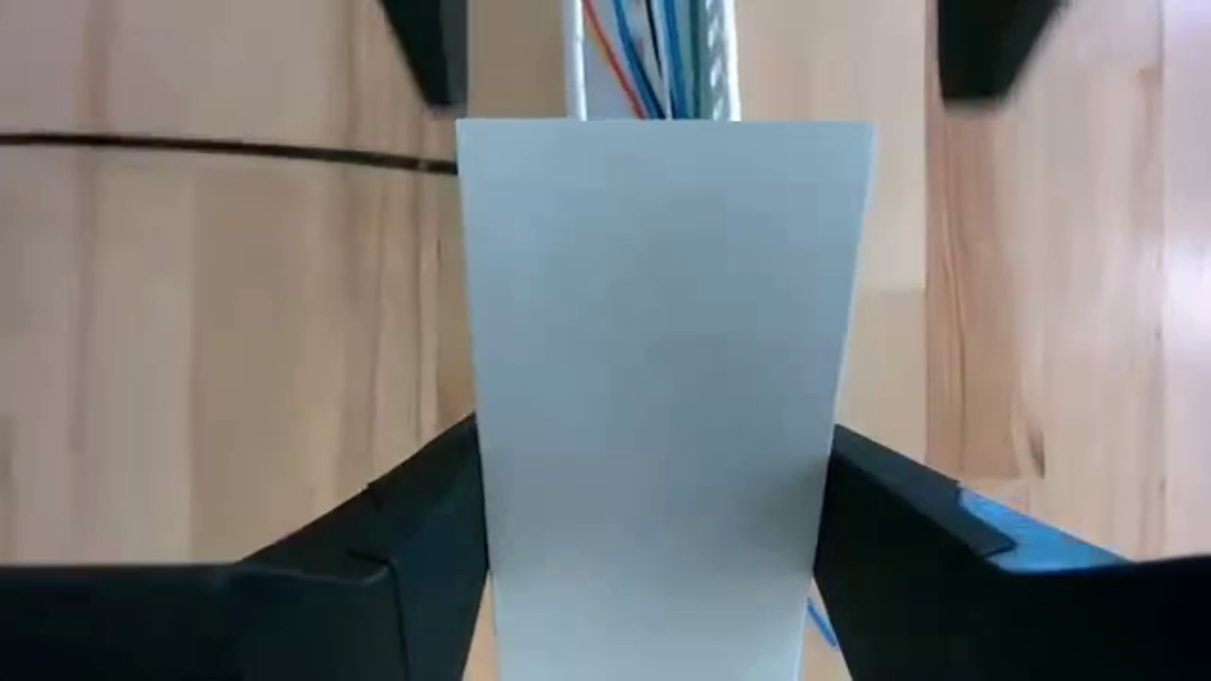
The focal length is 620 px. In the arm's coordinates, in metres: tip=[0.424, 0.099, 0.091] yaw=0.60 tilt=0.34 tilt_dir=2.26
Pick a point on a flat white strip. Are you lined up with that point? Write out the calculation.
Flat white strip: pixel (661, 379)
Going straight down, the gripper lands at: (662, 444)
Error right in the picture ≈ -0.002 m
Error up in the picture ≈ 0.015 m
Picture right, in the arm's axes = (cos(yaw), sin(yaw)) = (cos(0.60), sin(0.60)) = (0.825, 0.565)
Picture up, in the arm's axes = (-sin(yaw), cos(yaw)) = (-0.565, 0.825)
Move = error right · picture right + error up · picture up = -0.002 · (0.825, 0.565) + 0.015 · (-0.565, 0.825) = (-0.010, 0.011) m
New position = tip + move = (0.424, 0.099) + (-0.010, 0.011) = (0.414, 0.110) m
Length of the move = √((-0.010)² + 0.011²) = 0.015 m
Lined up (within 0.02 m)? 0.015 < 0.02, so yes
